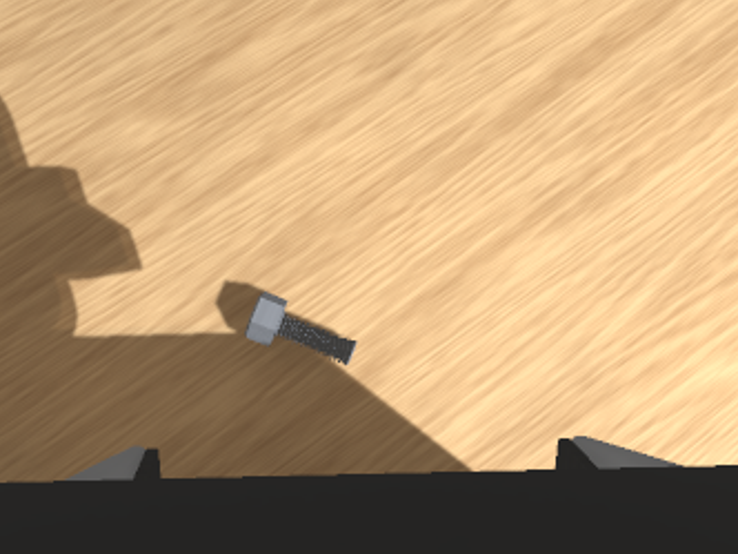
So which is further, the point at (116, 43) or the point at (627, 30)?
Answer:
the point at (627, 30)
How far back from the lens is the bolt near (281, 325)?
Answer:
18.6 centimeters
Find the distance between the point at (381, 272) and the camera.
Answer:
20.5 centimeters
